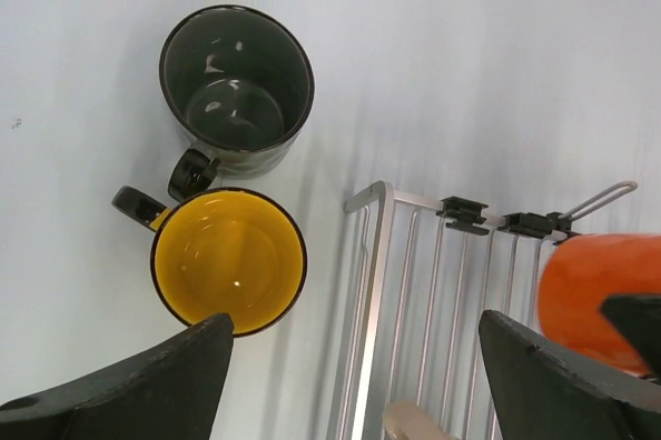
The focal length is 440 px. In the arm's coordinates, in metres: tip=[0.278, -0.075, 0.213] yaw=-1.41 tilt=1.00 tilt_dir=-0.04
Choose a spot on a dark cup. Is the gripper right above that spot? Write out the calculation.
Dark cup: pixel (236, 71)
Going straight down, the gripper lands at: (281, 313)
Offset right in the picture ≈ -0.038 m
Offset up in the picture ≈ 0.177 m
Picture right, in the arm's axes = (cos(yaw), sin(yaw)) = (cos(-1.41), sin(-1.41)) = (0.160, -0.987)
Picture up, in the arm's axes = (-sin(yaw), cos(yaw)) = (0.987, 0.160)
Move = offset right × picture right + offset up × picture up = -0.038 × (0.160, -0.987) + 0.177 × (0.987, 0.160) = (0.169, 0.066) m
New position = tip + move = (0.278, -0.075) + (0.169, 0.066) = (0.447, -0.009) m
Length of the move = √(0.169² + 0.066²) = 0.181 m
Lined up (within 0.02 m)? 0.181 ≥ 0.02, so no
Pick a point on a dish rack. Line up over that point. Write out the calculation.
Dish rack: pixel (434, 261)
Going straight down, the gripper lands at: (281, 313)
Offset right in the picture ≈ 0.132 m
Offset up in the picture ≈ 0.043 m
Picture right, in the arm's axes = (cos(yaw), sin(yaw)) = (cos(-1.41), sin(-1.41)) = (0.160, -0.987)
Picture up, in the arm's axes = (-sin(yaw), cos(yaw)) = (0.987, 0.160)
Move = offset right × picture right + offset up × picture up = 0.132 × (0.160, -0.987) + 0.043 × (0.987, 0.160) = (0.064, -0.123) m
New position = tip + move = (0.278, -0.075) + (0.064, -0.123) = (0.342, -0.198) m
Length of the move = √(0.064² + (-0.123)²) = 0.139 m
Lined up already (within 0.02 m)? 0.139 ≥ 0.02, so no
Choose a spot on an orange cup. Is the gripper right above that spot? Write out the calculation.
Orange cup: pixel (592, 267)
Going straight down, the gripper lands at: (281, 313)
Offset right in the picture ≈ 0.163 m
Offset up in the picture ≈ 0.027 m
Picture right, in the arm's axes = (cos(yaw), sin(yaw)) = (cos(-1.41), sin(-1.41)) = (0.160, -0.987)
Picture up, in the arm's axes = (-sin(yaw), cos(yaw)) = (0.987, 0.160)
Move = offset right × picture right + offset up × picture up = 0.163 × (0.160, -0.987) + 0.027 × (0.987, 0.160) = (0.053, -0.157) m
New position = tip + move = (0.278, -0.075) + (0.053, -0.157) = (0.331, -0.232) m
Length of the move = √(0.053² + (-0.157)²) = 0.166 m
Lined up (within 0.02 m)? 0.166 ≥ 0.02, so no
